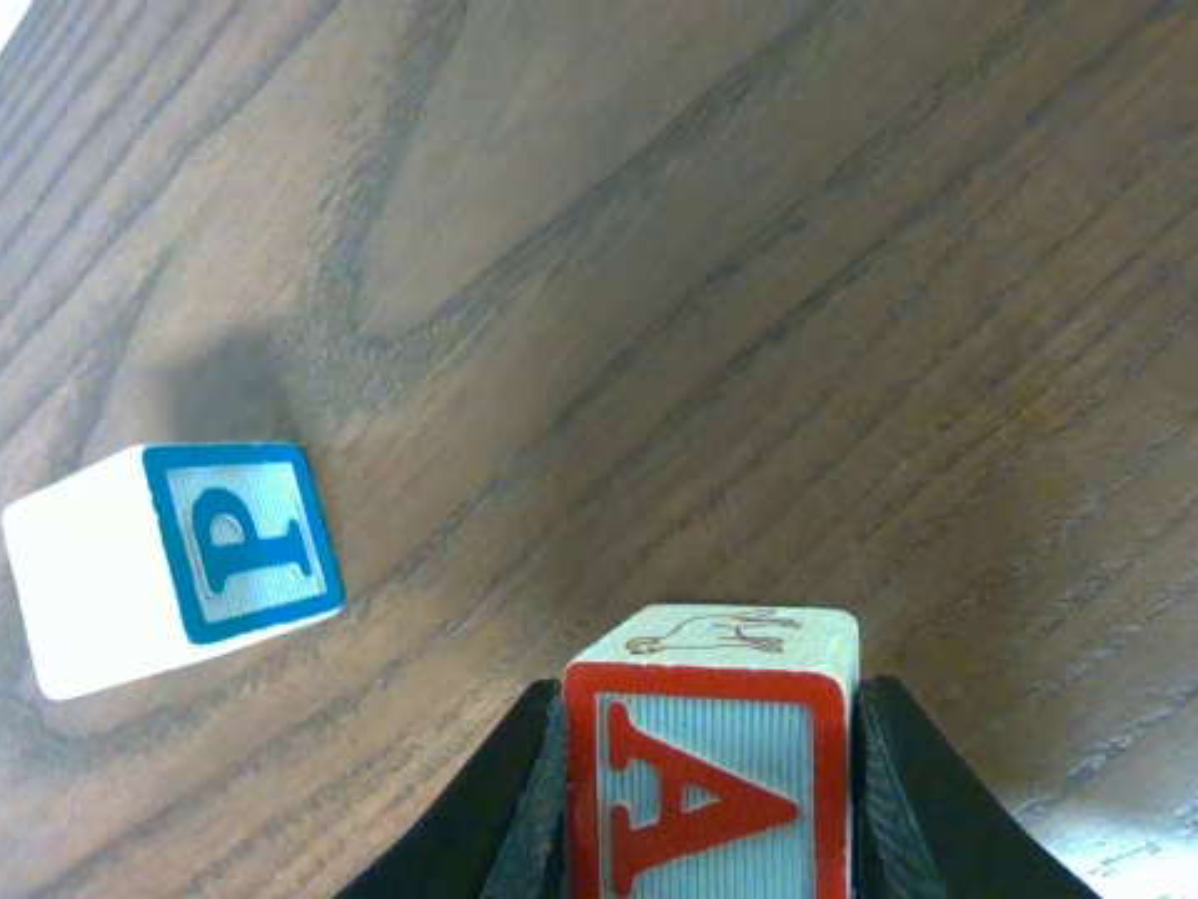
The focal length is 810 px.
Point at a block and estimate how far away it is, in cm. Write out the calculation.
Position in the image: (170, 558)
Endpoints: (137, 449), (198, 660)
Apparent size = sqrt((198 - 137)^2 + (660 - 449)^2) = 220 px
Real size ≈ 3.0 cm
Depth = focal length * real size / apparent size = 810 * 3.0 / 220 = 11.0 cm
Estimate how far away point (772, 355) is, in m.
0.112
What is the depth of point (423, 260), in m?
0.130
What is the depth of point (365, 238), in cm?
13.4
